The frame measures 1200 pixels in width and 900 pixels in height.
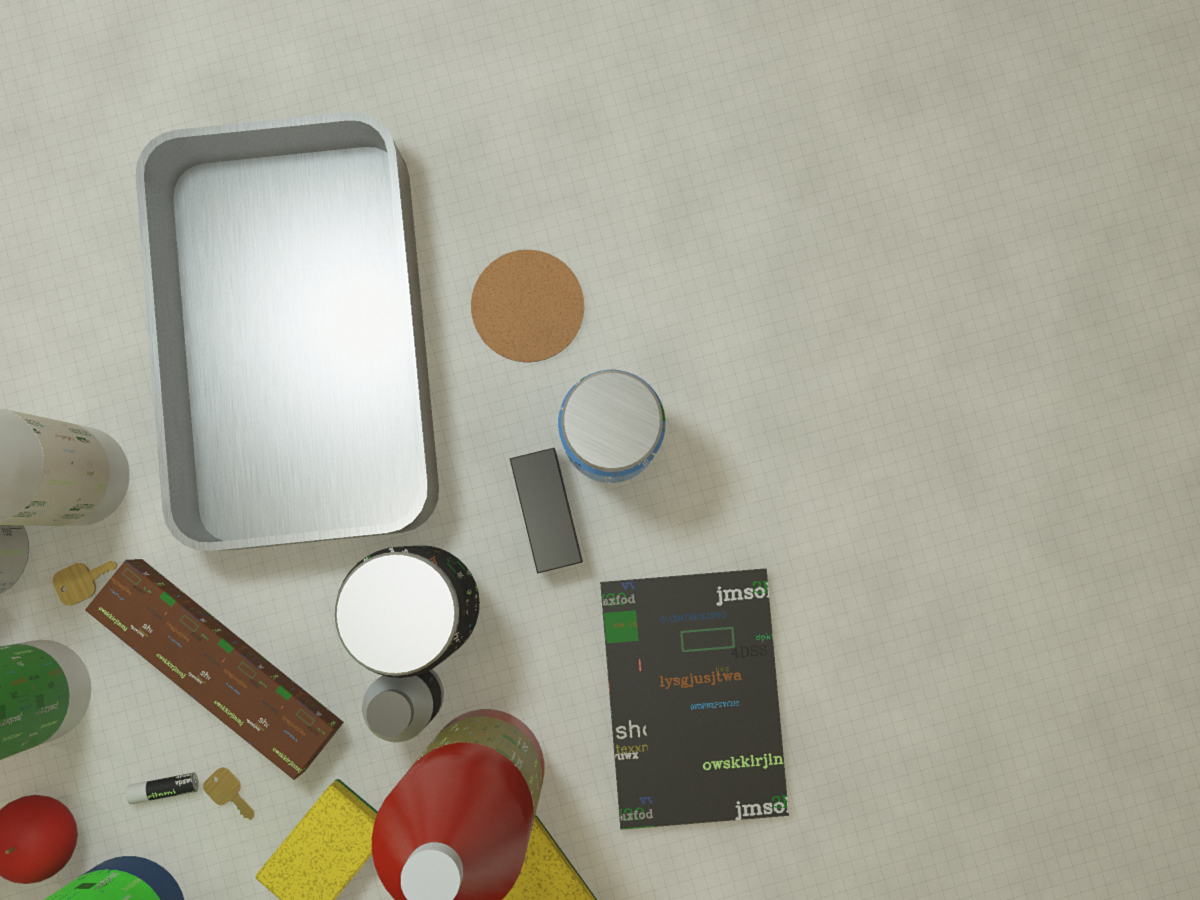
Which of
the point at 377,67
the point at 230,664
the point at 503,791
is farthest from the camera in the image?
the point at 377,67

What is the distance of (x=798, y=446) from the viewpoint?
0.97 m

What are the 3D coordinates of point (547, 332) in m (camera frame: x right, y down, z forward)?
(-0.040, -0.090, 0.976)

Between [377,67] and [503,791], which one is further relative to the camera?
[377,67]

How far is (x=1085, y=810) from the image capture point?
0.96m

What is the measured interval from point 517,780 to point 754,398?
1.163 ft

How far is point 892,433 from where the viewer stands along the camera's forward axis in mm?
975

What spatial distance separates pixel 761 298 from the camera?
3.222ft

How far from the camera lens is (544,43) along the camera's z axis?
3.266 ft

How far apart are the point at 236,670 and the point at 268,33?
488mm

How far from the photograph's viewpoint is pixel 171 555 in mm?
970

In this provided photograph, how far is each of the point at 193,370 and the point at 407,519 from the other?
0.22m

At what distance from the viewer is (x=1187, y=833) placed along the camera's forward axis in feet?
3.13

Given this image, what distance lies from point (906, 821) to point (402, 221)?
0.58 metres

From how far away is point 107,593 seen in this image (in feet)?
3.06

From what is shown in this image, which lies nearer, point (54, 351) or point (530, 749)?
point (530, 749)

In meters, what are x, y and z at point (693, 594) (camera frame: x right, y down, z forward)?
(0.070, 0.108, 0.958)
